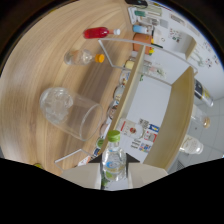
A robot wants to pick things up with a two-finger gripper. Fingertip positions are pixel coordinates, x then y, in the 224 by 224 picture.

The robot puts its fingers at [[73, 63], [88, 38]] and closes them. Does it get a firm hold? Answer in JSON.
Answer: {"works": false, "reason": "misses"}

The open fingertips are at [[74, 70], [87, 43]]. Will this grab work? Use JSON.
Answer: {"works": false, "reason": "misses"}

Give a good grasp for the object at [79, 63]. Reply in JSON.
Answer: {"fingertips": [[84, 69], [93, 46]]}

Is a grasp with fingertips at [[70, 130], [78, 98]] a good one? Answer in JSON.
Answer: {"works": false, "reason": "too_narrow"}

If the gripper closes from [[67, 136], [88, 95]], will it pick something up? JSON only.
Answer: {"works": true}

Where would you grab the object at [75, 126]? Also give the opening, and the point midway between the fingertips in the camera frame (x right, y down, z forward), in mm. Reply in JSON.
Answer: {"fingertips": [[67, 138], [88, 93]], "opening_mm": 83, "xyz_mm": [-56, 5, 133]}

